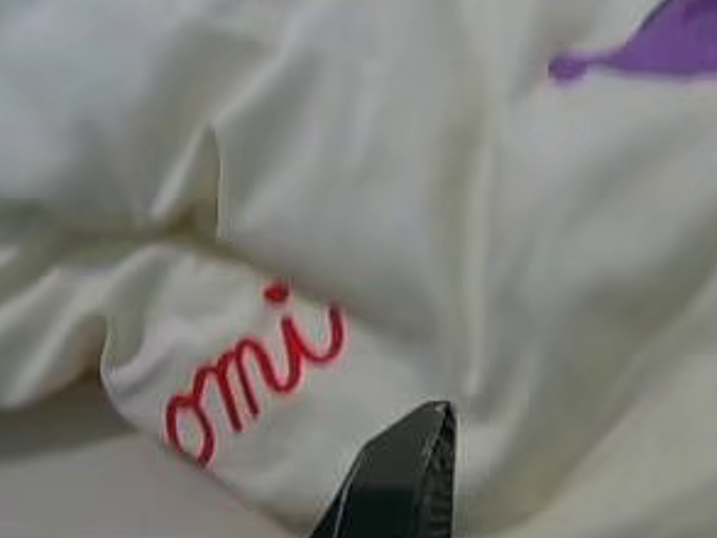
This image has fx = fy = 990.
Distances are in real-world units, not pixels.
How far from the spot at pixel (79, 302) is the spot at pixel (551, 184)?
approx. 147 millimeters
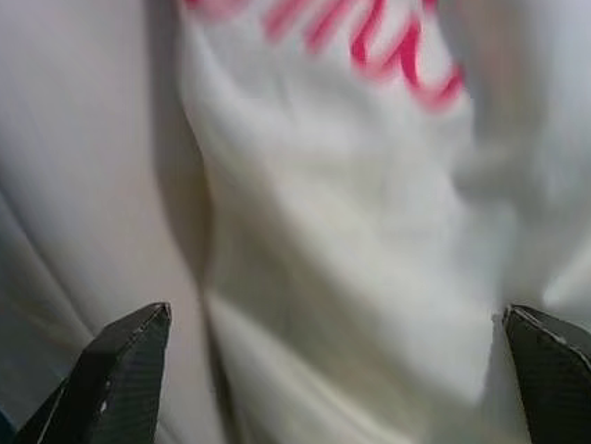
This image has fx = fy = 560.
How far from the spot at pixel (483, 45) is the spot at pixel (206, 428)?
approx. 108 millimeters
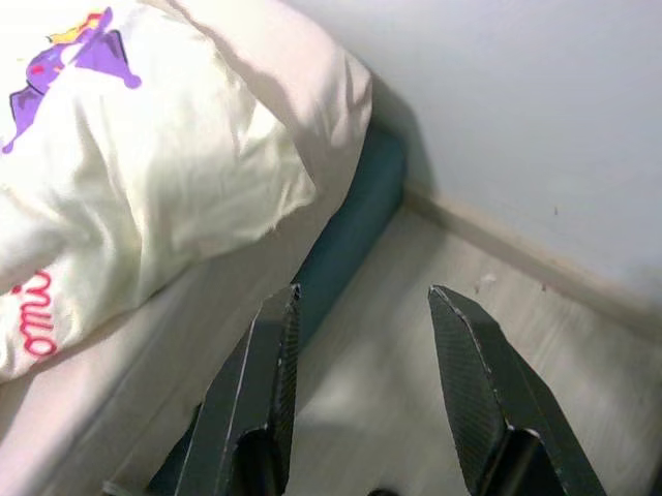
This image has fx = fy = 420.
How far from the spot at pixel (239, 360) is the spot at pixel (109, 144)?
approx. 295 millimeters
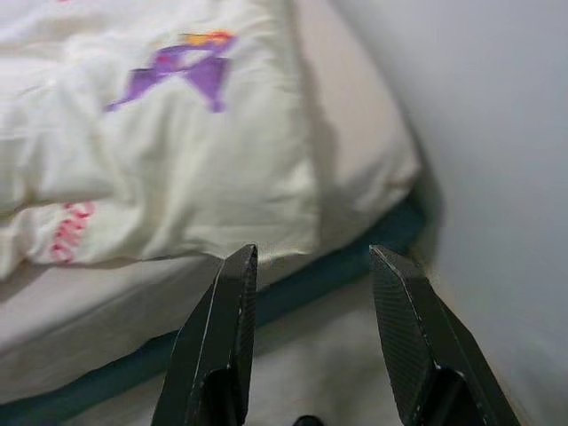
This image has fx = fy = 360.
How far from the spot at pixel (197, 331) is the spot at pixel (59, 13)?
approx. 488 millimeters
